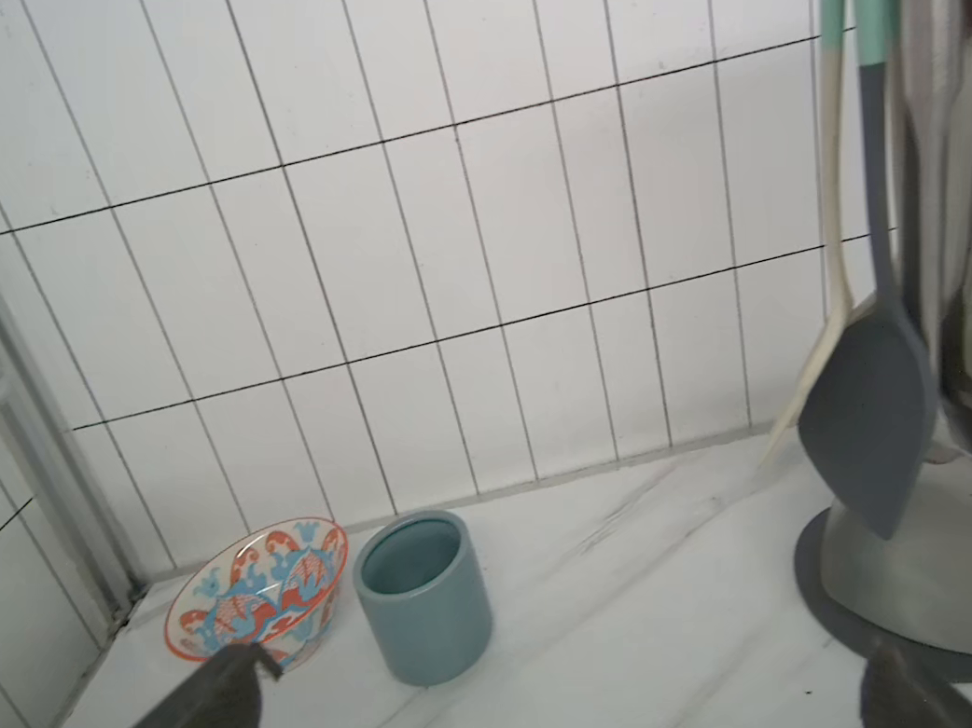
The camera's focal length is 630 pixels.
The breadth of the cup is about 7 cm.
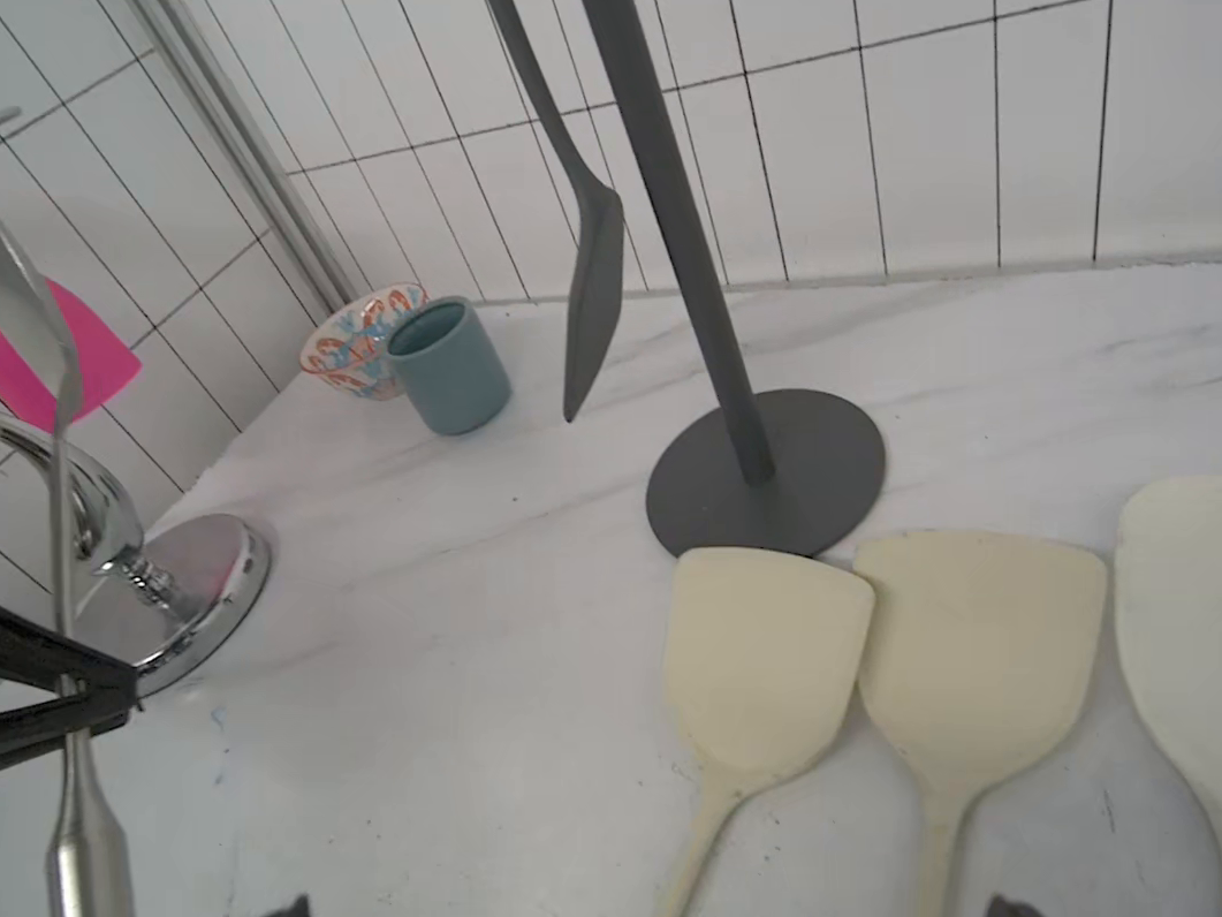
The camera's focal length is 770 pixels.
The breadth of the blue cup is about 7 cm.
